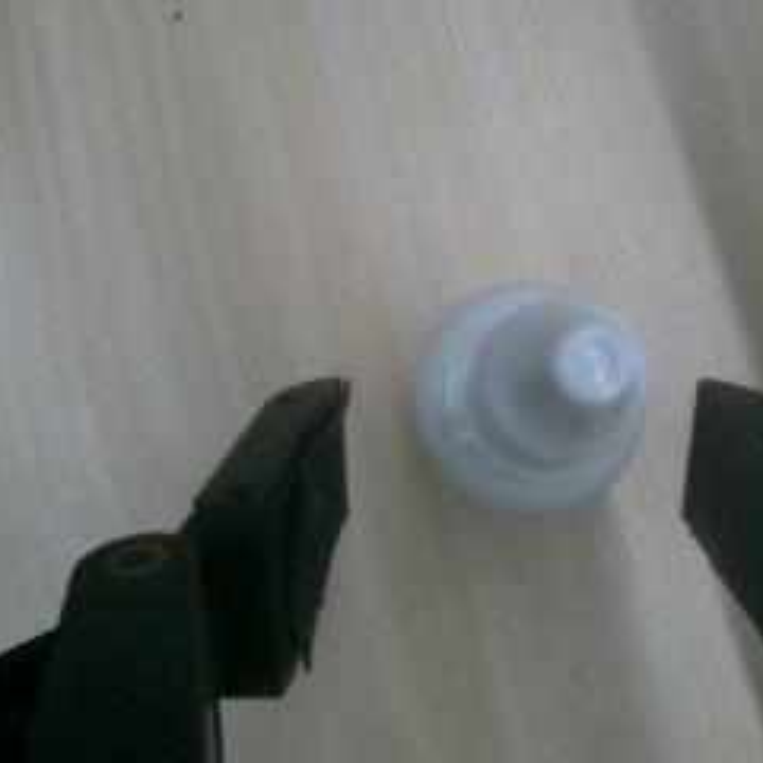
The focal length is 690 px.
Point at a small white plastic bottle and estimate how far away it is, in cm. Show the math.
Location: (532, 398)
Opposite edges: (414, 397), (646, 397)
Span in pixels = 646 − 414 = 232 px
Physical span ≈ 4.6 cm
Depth = focal length × physical span ÷ span in pixels = 690 × 4.6 ÷ 232 = 13.7 cm
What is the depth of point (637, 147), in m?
0.14
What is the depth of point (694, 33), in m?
0.14
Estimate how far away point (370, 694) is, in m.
0.14
